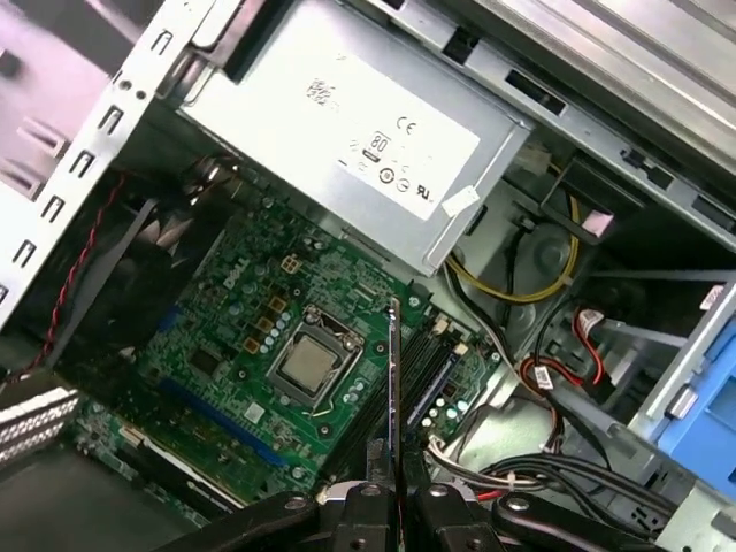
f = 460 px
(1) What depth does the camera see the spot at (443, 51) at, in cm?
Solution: Approximately 18.6 cm.
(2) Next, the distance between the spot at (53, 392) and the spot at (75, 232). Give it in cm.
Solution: Approximately 15.6 cm.
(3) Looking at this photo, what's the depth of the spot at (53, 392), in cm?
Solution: Approximately 29.2 cm.
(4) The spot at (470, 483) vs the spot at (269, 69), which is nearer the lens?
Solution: The spot at (269, 69).
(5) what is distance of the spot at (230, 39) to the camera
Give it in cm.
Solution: Approximately 18.7 cm.
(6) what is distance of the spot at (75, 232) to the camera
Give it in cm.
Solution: Approximately 19.4 cm.
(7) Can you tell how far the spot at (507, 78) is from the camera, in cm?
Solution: Approximately 18.5 cm.
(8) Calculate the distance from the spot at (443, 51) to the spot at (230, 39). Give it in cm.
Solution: Approximately 8.8 cm.
